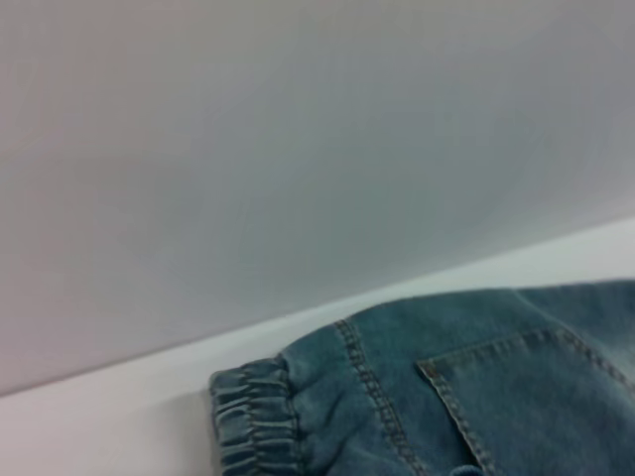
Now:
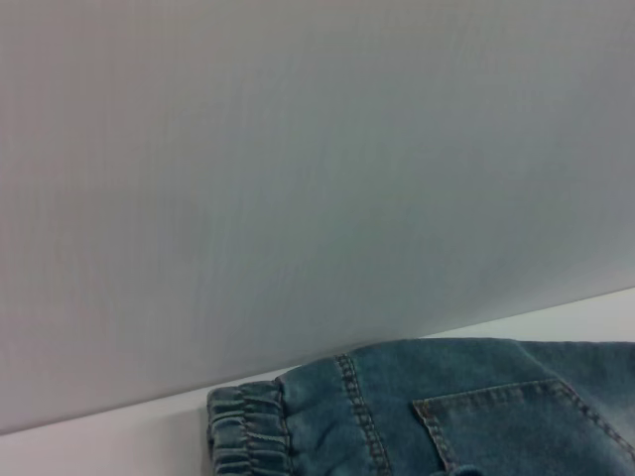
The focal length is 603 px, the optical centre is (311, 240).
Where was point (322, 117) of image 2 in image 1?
[277, 29]
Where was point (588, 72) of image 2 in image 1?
out of view
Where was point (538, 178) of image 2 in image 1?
[513, 85]
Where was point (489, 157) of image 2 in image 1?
[460, 65]
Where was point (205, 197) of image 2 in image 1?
[160, 125]
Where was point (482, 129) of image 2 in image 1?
[451, 34]
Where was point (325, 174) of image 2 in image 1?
[287, 93]
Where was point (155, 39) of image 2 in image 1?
out of view
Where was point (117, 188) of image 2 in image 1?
[62, 120]
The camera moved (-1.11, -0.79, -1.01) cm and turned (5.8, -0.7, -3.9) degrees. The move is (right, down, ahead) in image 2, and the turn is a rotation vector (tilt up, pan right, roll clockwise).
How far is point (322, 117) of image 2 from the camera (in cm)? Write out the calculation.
Match in image 1: (277, 29)
Lens distortion: small
With the camera's turn undone = (277, 29) rotated by (-5.8, 0.7, 3.9) degrees = (297, 94)
Disparity in x = 297 - 322 = -25 px
Pixels from centre = 297 - 311 = -14 px
Depth = (focal length * move right - pixels from centre * move ahead) / disparity = (603 * (-1.11) - (-14) * (-1.01)) / (-25) = (-669.33 - 14.14) / (-25) = -683.47 / (-25) = 27.3 cm
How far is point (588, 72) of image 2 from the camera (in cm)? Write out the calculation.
Match in image 1: out of view, so can't triangulate
Depth by eye: about 32.1 cm
